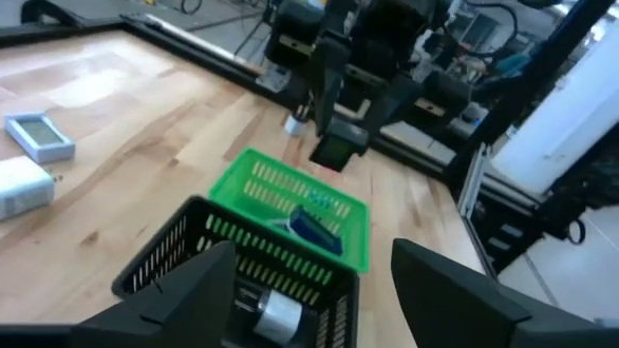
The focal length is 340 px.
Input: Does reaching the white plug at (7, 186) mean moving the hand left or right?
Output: Left
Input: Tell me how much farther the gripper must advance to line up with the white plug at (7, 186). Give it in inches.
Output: Around 5.4 inches
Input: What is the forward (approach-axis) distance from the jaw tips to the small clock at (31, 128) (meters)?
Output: Around 0.231 meters
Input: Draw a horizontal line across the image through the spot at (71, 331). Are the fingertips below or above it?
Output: Above
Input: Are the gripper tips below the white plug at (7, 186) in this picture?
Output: Yes
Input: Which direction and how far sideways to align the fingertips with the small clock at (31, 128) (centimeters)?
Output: Left: 25.5 centimeters
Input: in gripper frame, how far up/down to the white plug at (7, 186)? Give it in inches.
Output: Down: 0.9 inches
